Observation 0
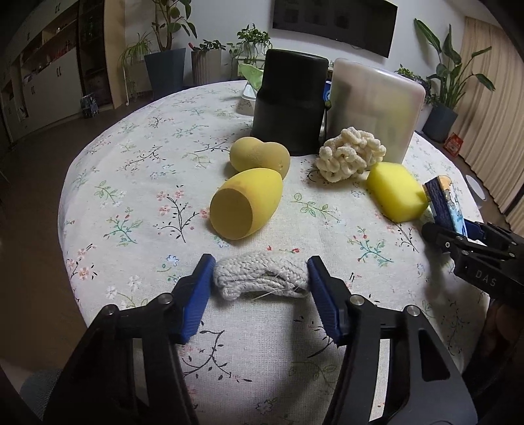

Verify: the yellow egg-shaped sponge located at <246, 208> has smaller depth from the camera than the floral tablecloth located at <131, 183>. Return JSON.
{"estimate": true}

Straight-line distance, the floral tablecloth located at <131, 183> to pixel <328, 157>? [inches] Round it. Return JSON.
{"estimate_in": 7}

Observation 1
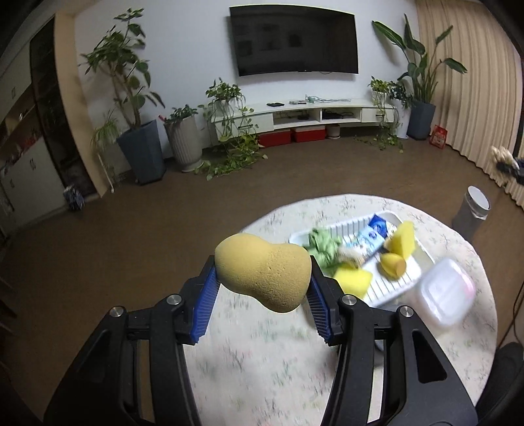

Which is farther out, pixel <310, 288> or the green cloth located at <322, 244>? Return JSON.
{"estimate": "green cloth located at <322, 244>"}

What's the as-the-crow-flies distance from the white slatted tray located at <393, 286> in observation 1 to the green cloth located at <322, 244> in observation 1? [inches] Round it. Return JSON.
{"estimate_in": 6}

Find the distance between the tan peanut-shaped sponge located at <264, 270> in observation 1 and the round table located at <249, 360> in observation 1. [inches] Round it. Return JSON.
{"estimate_in": 10}

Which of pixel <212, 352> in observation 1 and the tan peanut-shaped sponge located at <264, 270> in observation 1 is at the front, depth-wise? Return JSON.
{"estimate": "tan peanut-shaped sponge located at <264, 270> in observation 1"}

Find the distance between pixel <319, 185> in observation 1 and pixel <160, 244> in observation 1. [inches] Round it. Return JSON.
{"estimate_in": 44}

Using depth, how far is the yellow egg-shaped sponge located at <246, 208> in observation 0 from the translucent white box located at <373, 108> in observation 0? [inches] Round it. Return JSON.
{"estimate_in": 7}

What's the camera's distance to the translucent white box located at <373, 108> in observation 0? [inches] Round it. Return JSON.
{"estimate_in": 6}

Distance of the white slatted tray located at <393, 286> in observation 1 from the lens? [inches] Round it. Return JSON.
{"estimate_in": 12}

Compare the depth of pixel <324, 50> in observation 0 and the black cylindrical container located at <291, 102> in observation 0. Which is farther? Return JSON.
{"estimate": "pixel <324, 50> in observation 0"}

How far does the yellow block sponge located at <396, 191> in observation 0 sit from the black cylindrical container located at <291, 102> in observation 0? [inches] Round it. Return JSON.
{"estimate_in": 5}

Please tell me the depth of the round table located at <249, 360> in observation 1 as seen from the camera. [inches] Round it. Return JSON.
{"estimate_in": 9}

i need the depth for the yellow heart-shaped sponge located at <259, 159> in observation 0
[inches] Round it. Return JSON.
{"estimate_in": 6}

